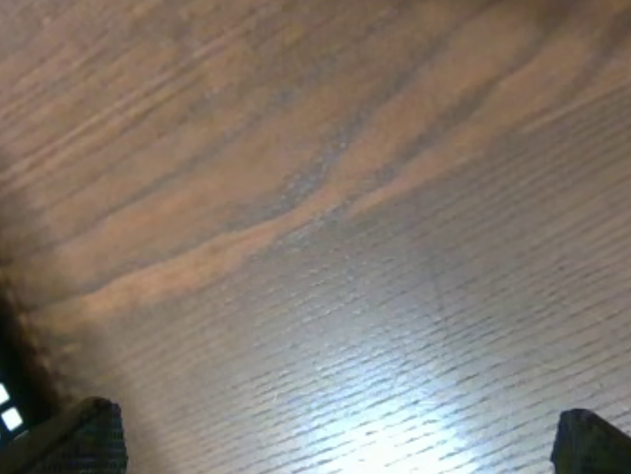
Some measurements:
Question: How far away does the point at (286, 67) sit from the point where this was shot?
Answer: That's 9.3 inches.

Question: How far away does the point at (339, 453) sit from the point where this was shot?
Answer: That's 10.0 inches.

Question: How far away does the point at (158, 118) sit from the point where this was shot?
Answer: That's 9.9 inches.

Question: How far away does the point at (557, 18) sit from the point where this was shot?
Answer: That's 8.3 inches.

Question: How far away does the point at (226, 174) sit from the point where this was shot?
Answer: That's 9.8 inches.

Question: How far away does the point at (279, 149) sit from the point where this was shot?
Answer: That's 9.5 inches.

